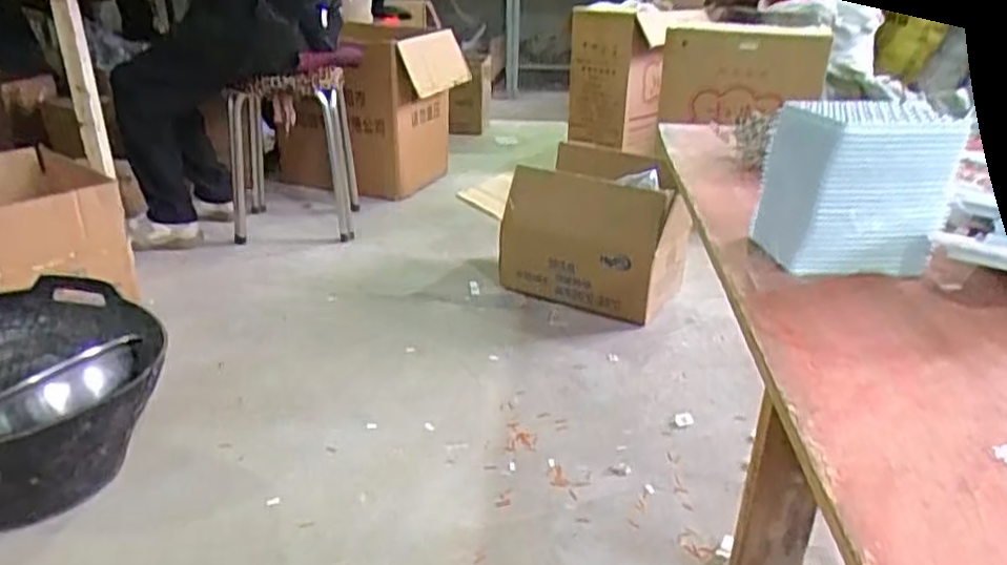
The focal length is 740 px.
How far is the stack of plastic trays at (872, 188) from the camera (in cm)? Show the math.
Edges: (760, 188), (954, 188)
Actual size ≈ 16.6 cm
Size in the image = 954 - 760 = 194 px
Distance from the camera = focal length × actual size / size in the image = 740 × 16.6 / 194 = 63.3 cm
